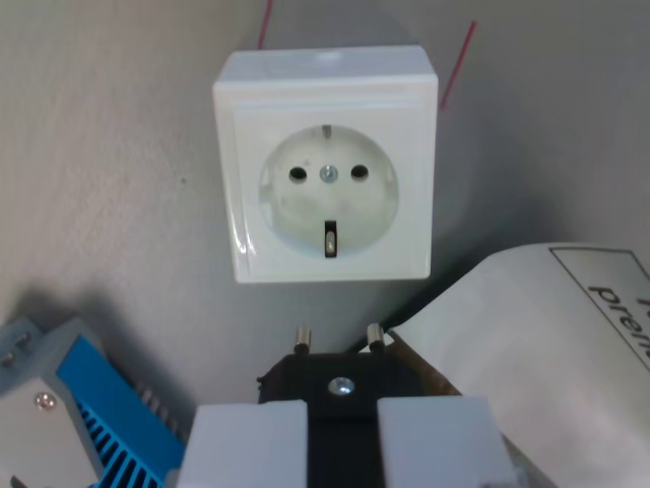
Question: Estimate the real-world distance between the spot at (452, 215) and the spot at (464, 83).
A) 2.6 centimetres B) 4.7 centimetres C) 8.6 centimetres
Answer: B

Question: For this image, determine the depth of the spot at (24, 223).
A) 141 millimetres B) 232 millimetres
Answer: B

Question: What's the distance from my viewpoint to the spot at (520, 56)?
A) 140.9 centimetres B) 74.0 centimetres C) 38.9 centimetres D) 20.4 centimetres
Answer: D

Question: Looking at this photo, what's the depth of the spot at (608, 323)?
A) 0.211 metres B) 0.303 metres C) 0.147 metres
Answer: A

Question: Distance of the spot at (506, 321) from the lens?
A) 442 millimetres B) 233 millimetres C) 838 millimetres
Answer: B

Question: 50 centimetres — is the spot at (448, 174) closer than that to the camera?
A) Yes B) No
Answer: A

